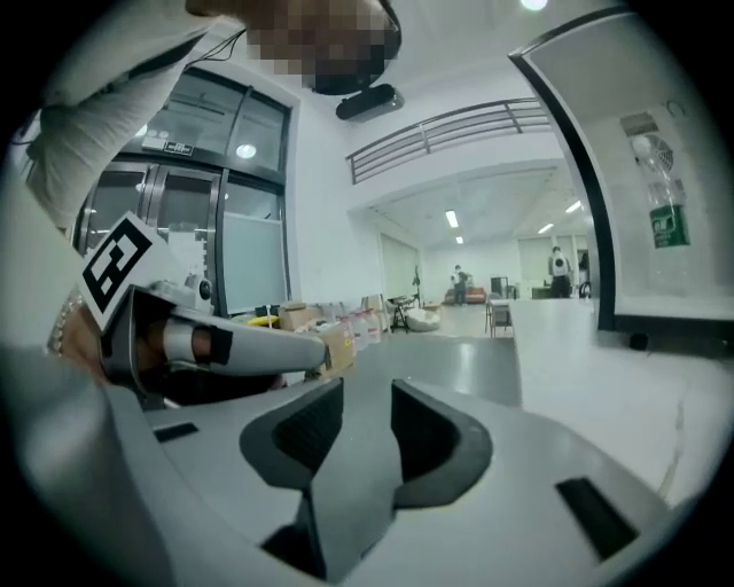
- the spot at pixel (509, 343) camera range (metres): 1.83
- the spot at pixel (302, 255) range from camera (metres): 2.29
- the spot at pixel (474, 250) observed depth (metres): 5.99
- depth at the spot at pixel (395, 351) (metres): 2.24
